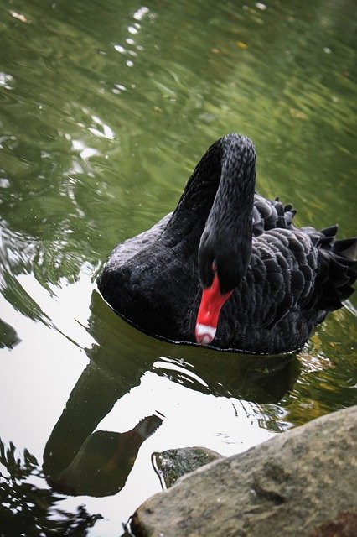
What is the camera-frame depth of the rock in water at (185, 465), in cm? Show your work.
Edge pixels: (162, 486), (219, 453)
True size across the line of sight ≈ 22.9 cm
Apparent size = √((219 − 162)² + (486 − 453)²) = 66 px
Focal length ≈ 810 px
Depth = focal length × true size ÷ apparent size = 810 × 22.9 ÷ 66 = 281.0 cm
